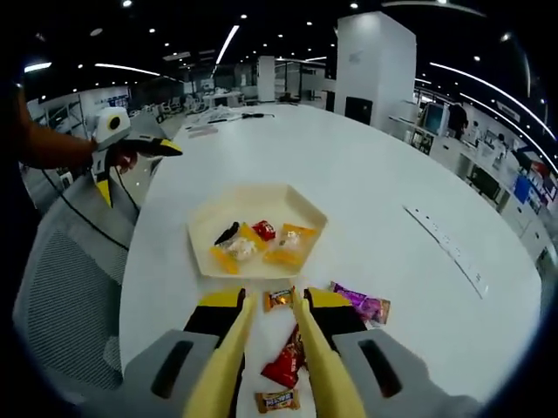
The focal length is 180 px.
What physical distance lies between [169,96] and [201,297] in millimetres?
7387

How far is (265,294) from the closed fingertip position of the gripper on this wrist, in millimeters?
101

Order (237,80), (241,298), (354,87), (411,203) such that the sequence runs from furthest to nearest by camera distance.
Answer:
(237,80) → (354,87) → (411,203) → (241,298)

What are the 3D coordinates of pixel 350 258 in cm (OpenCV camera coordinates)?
(11.2, 7.3, 25.9)

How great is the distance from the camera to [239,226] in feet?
0.958

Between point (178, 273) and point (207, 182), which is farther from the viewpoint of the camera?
point (207, 182)

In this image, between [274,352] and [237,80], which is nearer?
[274,352]

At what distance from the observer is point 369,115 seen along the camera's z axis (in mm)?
2239

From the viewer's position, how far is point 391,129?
7.849ft

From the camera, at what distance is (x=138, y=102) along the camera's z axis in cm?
449.4

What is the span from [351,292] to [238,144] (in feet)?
1.978

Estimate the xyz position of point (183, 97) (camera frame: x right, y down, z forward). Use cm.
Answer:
(-334.8, -408.2, 509.8)

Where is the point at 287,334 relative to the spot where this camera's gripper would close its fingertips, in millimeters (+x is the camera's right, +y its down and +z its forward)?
(1, 86, 47)

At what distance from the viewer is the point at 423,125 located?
1621 mm

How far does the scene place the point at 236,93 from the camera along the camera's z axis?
462.3 centimetres

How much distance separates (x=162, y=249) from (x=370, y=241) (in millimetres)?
355

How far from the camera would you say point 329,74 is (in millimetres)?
2770

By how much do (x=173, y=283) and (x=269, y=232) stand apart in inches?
6.49

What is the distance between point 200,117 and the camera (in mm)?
1074

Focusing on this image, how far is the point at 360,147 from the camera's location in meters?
0.656

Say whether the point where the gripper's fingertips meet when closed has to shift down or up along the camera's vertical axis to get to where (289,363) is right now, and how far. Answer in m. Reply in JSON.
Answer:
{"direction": "down", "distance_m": 0.101}

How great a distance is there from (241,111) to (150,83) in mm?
6619

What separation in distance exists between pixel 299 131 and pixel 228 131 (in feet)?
1.096

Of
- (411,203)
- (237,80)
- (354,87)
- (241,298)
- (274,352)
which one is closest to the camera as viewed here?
(241,298)

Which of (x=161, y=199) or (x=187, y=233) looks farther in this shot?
(x=161, y=199)

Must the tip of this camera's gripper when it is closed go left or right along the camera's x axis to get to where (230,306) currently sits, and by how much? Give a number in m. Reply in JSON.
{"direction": "left", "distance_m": 0.034}

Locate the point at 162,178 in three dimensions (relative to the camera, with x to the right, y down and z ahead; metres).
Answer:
(-0.333, -0.094, 0.460)
